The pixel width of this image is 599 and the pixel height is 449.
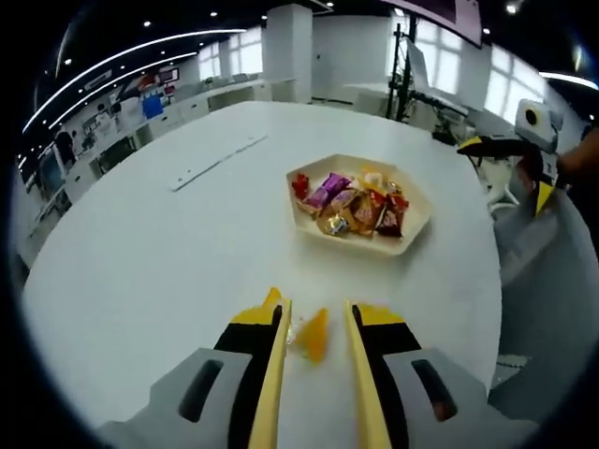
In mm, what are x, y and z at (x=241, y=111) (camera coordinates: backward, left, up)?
(-774, 341, 514)

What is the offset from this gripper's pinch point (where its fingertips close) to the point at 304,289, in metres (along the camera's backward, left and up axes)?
(-0.073, 0.007, -0.020)

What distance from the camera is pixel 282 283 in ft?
0.660

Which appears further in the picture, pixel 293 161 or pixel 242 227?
pixel 293 161

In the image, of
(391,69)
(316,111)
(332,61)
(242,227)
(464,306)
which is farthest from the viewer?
(332,61)

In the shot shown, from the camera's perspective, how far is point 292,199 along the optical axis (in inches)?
10.21

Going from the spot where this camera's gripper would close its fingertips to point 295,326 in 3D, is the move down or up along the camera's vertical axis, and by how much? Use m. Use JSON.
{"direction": "down", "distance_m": 0.048}

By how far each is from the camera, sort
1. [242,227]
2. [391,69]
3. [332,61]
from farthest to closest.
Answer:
[332,61] > [391,69] > [242,227]

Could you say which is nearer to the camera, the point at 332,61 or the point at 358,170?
the point at 358,170

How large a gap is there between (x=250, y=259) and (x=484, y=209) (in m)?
0.444

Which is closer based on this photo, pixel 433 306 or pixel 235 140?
pixel 433 306

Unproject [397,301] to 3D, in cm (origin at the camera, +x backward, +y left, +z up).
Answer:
(-18.4, -8.8, -8.4)

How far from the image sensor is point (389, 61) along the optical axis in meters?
2.891

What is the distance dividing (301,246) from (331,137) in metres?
0.365

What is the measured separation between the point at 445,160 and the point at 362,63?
4.329 meters

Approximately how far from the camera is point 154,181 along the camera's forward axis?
358 millimetres

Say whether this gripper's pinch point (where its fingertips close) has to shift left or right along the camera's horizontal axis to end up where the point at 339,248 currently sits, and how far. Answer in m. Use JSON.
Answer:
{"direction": "right", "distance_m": 0.033}

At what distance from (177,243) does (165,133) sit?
6.988ft

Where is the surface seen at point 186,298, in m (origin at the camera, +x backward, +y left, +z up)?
(-0.178, 0.144, -0.087)

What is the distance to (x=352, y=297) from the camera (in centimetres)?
19.0

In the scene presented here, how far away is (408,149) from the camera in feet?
1.549

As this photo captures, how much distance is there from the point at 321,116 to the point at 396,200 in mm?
538

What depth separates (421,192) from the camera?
268mm

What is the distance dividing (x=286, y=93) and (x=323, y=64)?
125.2cm

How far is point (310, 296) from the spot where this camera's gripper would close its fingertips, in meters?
0.071

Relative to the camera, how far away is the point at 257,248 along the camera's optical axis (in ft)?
0.768

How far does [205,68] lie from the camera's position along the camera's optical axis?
3.698 metres
